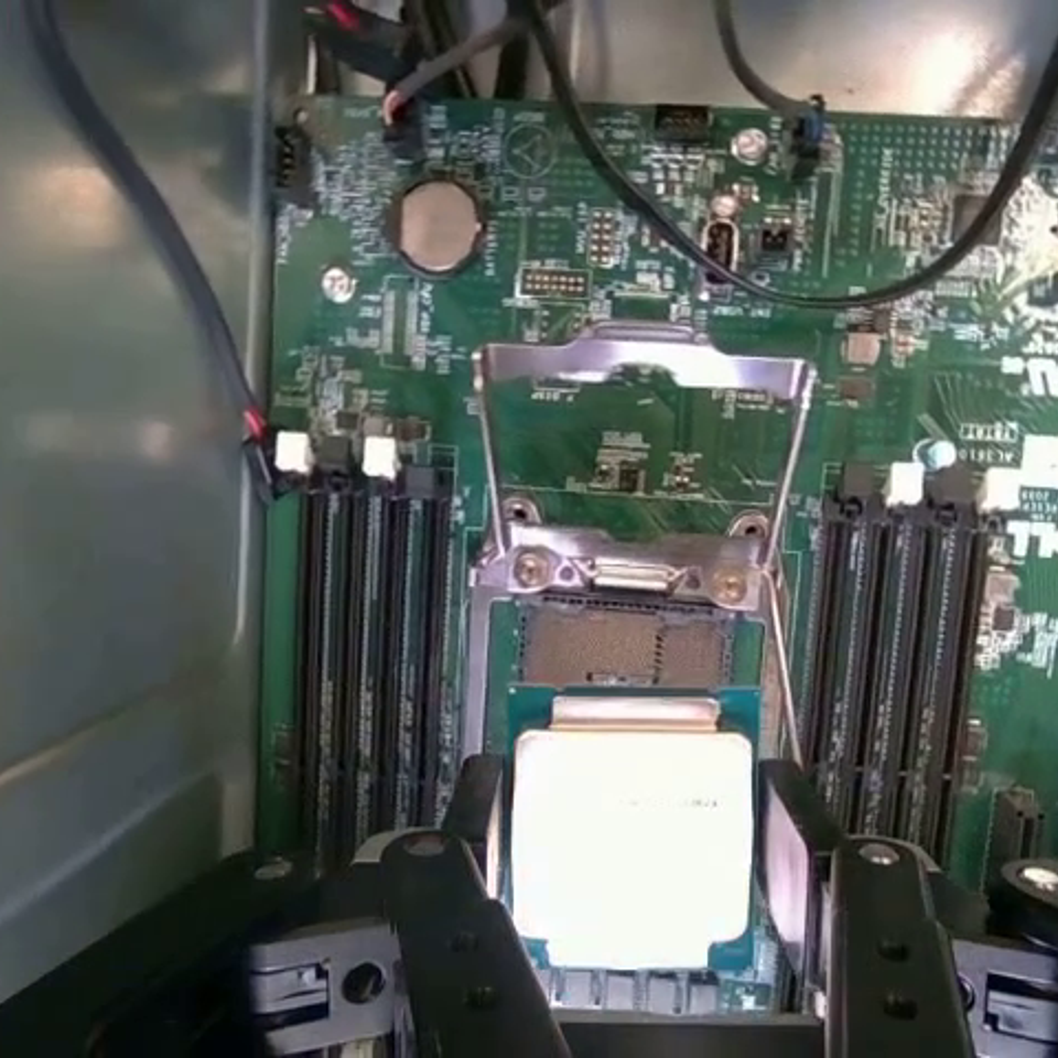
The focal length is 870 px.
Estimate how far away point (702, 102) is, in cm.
21.2
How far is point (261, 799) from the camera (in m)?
0.23
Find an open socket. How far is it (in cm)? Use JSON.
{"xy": [620, 642], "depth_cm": 20.8}
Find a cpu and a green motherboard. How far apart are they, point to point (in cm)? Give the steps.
Cpu: at (633, 825), depth: about 13.8 cm
Green motherboard: at (587, 241), depth: about 20.5 cm
Offset in the image plane: about 11.6 cm
Depth offset = 20.5 - 13.8 = 6.7 cm
Total distance = sqrt(offset in the image plane^2 + depth offset^2) = sqrt(11.6^2 + 6.7^2) = 13.4 cm
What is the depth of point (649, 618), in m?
0.21
